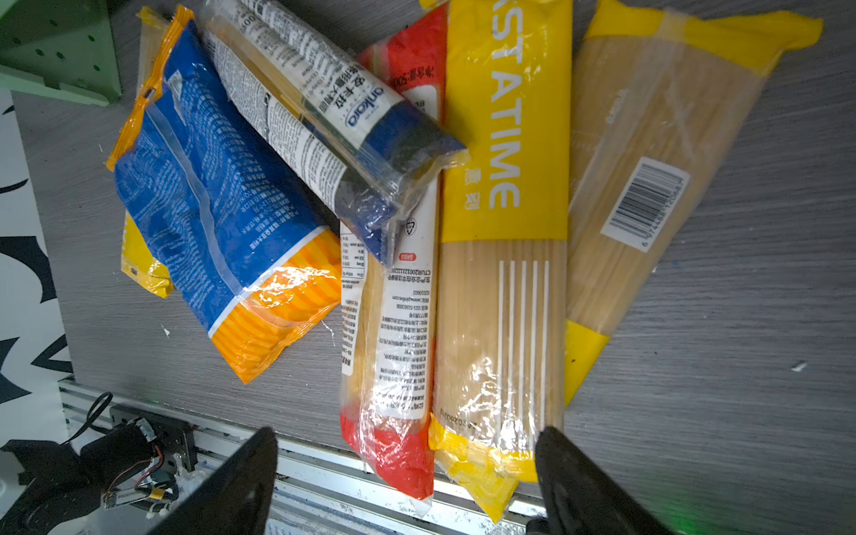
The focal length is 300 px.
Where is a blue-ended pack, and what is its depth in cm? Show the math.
Pixel: (212, 195)
Edges: (142, 87), (302, 334)
Apparent span = √((302 − 142)² + (334 − 87)²) = 294 px
Physical span ≈ 25.5 cm
Depth = focal length × physical span / apparent span = 300 × 25.5 / 294 = 26.0 cm
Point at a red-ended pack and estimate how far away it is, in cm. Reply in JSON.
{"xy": [388, 339], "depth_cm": 18.8}
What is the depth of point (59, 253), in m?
0.496
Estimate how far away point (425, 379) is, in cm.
18.9
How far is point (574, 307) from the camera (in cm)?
16.5
